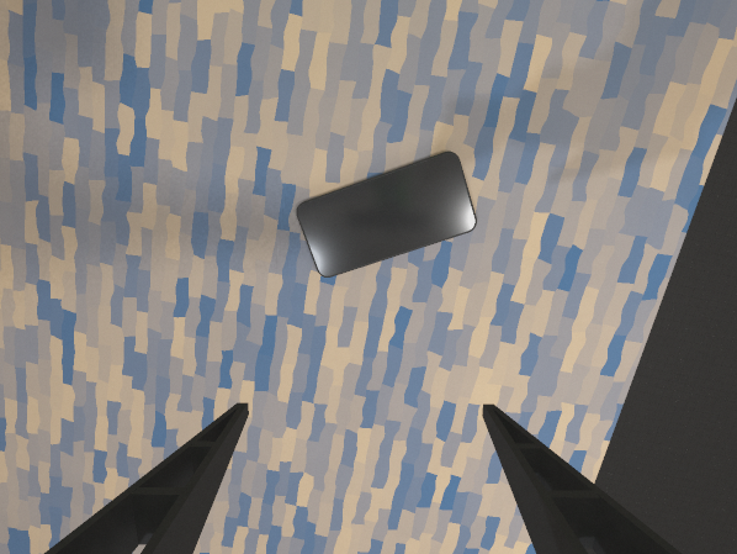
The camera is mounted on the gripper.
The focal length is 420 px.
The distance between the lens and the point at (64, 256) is 40.4 cm.
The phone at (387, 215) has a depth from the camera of 37.1 cm.
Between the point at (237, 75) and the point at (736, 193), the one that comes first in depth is the point at (237, 75).
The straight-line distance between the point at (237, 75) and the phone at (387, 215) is 17.5 cm.
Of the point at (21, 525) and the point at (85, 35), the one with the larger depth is the point at (21, 525).
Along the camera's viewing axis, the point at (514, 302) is 39.3 cm out.
